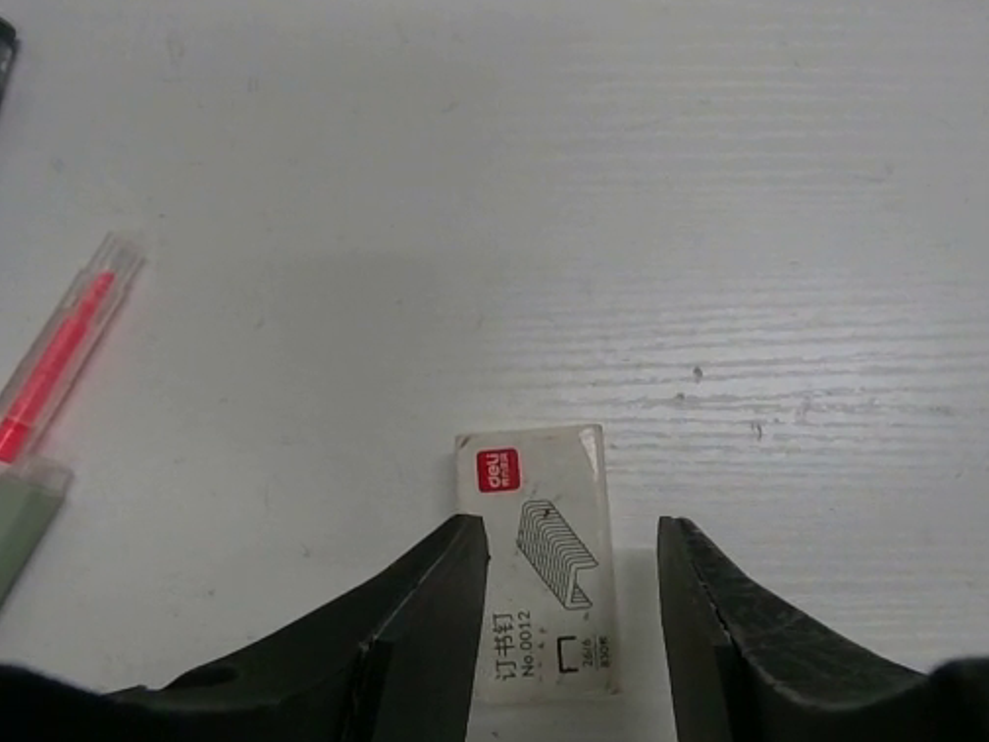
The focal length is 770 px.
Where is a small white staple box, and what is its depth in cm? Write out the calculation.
Pixel: (530, 472)
Opposite edges: (527, 428), (548, 700)
Span in the image = √((548 - 527)² + (700 - 428)²) = 273 px
Physical span ≈ 5.7 cm
Distance = focal length · physical span / span in the image = 770 · 5.7 / 273 = 16.1 cm
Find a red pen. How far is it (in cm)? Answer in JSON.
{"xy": [52, 370], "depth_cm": 16.5}
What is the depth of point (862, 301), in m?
0.177
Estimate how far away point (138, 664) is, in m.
0.160
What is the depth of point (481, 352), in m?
0.172
